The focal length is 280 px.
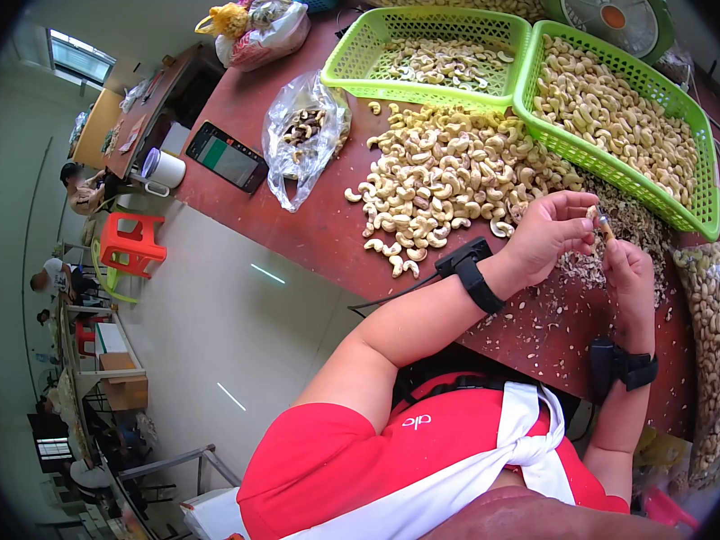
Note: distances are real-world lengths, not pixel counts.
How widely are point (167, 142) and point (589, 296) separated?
191.1 cm

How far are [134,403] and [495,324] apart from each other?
7.252 ft

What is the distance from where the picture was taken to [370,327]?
1.042 feet

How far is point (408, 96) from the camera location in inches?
14.76

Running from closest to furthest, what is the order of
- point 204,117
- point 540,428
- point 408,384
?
point 540,428 < point 408,384 < point 204,117

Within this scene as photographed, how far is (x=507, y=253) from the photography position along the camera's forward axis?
0.799ft

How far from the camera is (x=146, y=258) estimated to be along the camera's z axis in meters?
1.39

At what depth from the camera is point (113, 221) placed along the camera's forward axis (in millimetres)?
1205

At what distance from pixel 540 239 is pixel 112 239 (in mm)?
1900

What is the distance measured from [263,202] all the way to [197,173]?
304mm

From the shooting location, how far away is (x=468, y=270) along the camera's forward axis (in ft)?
0.88

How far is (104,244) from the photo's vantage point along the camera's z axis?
1122mm

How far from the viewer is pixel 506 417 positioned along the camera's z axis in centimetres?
20.9

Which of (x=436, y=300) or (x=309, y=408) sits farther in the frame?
(x=436, y=300)

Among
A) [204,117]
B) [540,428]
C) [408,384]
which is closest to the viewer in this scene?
[540,428]

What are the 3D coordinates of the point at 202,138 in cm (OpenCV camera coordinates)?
(-28.7, -23.8, 40.2)

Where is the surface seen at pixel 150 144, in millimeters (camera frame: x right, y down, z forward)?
(-1447, -870, 1356)

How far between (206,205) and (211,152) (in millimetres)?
190

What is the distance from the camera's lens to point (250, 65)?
57.0cm

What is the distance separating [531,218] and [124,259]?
230.9 centimetres

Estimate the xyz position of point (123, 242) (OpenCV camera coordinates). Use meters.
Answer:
(-1.427, -0.166, 1.212)

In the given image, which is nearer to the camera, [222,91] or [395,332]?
[395,332]

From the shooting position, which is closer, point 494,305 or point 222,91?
point 494,305
